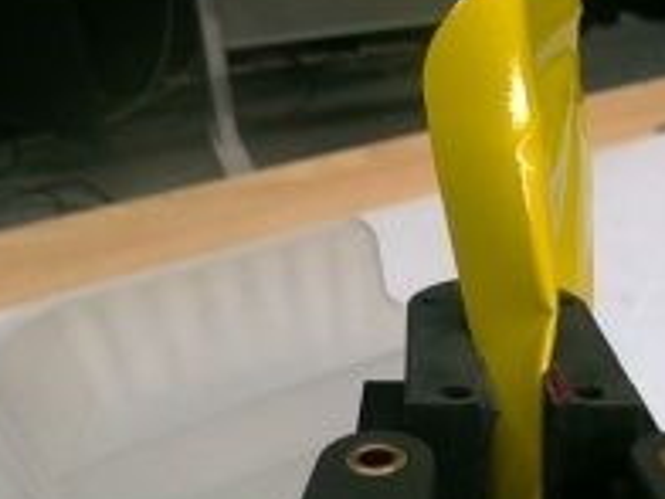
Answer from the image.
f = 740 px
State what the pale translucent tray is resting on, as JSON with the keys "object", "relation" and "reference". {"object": "pale translucent tray", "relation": "on", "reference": "white surface"}
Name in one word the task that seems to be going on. Grasping
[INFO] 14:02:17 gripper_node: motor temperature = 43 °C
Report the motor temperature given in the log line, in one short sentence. The motor temperature is 43 °C.
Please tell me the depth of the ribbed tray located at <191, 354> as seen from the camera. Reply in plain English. From the lens, the ribbed tray located at <191, 354> is about 25.2 centimeters away.
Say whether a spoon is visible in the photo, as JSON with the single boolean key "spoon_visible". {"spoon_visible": false}
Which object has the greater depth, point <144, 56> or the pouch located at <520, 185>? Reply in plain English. In terms of distance to the camera, between point <144, 56> and the pouch located at <520, 185> the larger belongs to point <144, 56>.
